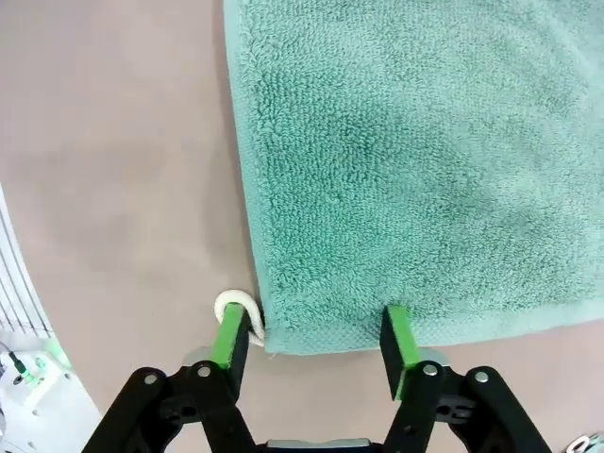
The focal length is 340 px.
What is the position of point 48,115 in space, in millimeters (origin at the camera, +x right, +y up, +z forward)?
(-113, 52, 115)

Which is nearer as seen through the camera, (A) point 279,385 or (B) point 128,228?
(B) point 128,228

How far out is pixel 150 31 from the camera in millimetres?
103

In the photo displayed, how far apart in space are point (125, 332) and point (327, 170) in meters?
0.13

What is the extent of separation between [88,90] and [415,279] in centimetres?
15.9

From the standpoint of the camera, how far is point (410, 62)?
4.19 inches

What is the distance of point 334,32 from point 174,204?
89mm

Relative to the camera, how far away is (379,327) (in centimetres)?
15.2

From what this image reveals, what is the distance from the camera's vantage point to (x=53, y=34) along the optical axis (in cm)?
10.0

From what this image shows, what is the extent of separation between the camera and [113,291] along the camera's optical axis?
0.15 meters

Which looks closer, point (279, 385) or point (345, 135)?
point (345, 135)

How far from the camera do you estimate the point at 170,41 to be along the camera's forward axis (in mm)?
105

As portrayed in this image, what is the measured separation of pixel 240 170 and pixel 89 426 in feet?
1.47

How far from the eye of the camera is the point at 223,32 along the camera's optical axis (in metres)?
0.10

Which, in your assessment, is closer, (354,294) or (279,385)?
(354,294)

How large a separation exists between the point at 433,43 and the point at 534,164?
0.215 ft

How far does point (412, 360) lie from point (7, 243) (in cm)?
44.5

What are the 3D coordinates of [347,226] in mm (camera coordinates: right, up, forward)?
(17, 3, 132)

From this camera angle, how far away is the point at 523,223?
0.13 metres

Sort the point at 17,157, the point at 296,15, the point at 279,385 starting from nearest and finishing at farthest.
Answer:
the point at 296,15 → the point at 17,157 → the point at 279,385

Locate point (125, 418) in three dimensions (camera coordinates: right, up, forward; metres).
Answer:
(-0.048, -0.050, 0.075)

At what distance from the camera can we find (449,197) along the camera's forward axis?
12.6cm

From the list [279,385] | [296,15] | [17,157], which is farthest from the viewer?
[279,385]
